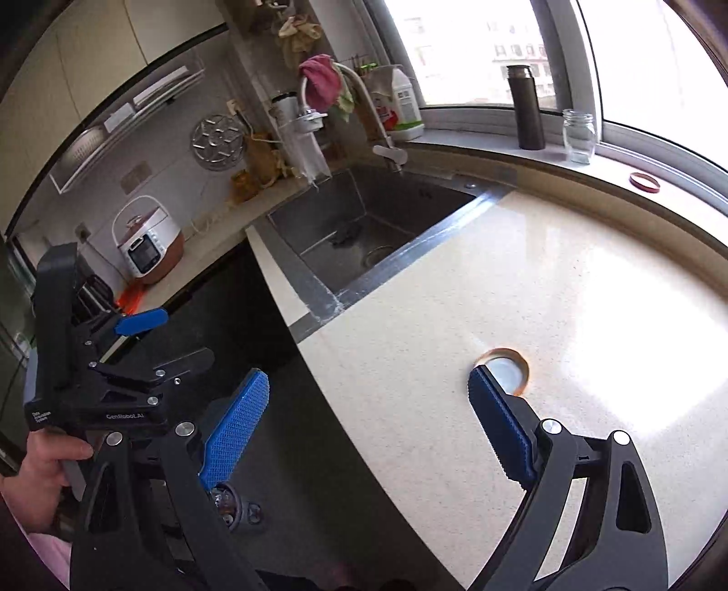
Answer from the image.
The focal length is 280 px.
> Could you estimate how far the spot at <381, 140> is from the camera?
677 mm
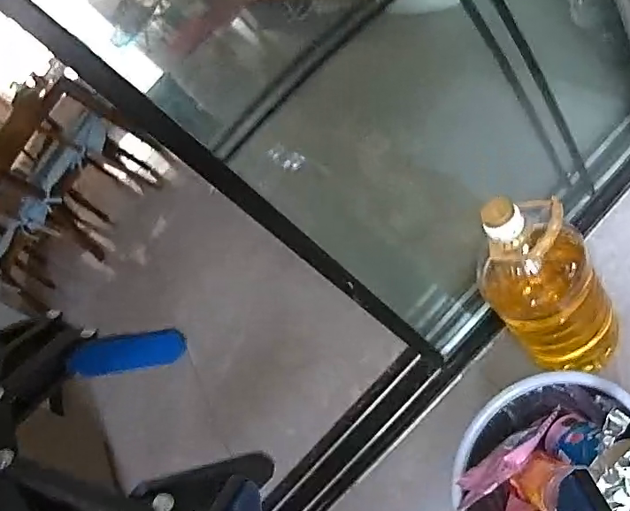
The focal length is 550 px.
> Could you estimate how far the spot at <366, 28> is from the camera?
584 mm
